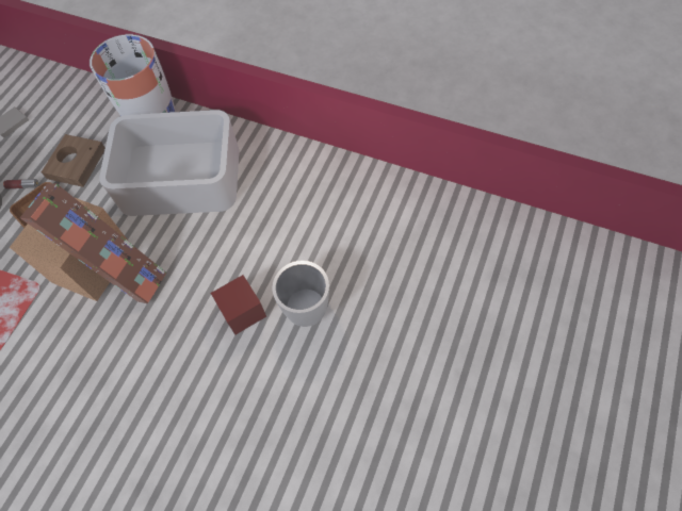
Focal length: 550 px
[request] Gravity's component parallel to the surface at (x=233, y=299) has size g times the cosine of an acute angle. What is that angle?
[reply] roughly 90°
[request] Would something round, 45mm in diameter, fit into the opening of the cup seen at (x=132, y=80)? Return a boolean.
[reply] true
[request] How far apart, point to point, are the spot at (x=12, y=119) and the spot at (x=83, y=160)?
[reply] roughly 179mm
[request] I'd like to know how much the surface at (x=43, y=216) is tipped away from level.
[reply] roughly 63°
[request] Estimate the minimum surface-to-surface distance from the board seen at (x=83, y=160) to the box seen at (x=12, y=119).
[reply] roughly 97mm
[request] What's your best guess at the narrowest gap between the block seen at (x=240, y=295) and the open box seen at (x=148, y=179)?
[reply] roughly 143mm
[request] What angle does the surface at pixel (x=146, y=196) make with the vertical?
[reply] roughly 0°
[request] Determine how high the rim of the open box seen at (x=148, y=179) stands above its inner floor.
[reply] roughly 65mm
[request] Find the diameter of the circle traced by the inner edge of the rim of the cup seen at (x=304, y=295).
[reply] roughly 65mm
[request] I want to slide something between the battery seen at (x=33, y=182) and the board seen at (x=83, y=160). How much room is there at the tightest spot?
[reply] roughly 12mm
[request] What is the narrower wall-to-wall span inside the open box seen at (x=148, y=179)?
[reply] roughly 121mm
